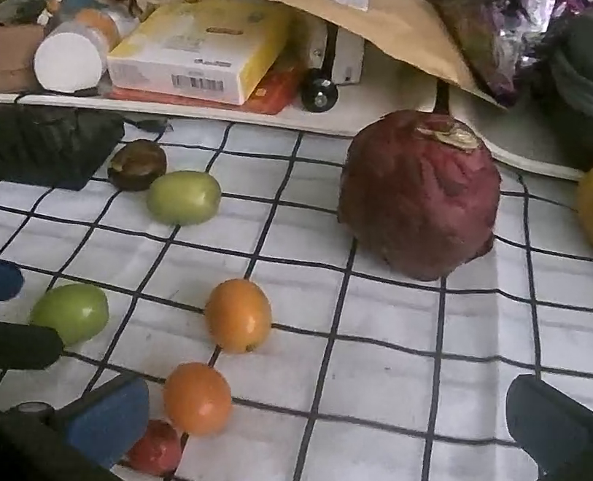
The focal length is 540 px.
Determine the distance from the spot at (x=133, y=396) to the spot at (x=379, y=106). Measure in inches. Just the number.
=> 11.5
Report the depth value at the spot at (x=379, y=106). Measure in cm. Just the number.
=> 36.4
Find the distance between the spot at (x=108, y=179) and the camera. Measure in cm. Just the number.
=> 31.5
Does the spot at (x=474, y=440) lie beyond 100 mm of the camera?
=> yes
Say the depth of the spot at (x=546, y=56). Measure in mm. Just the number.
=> 321
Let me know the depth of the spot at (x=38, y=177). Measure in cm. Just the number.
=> 31.3
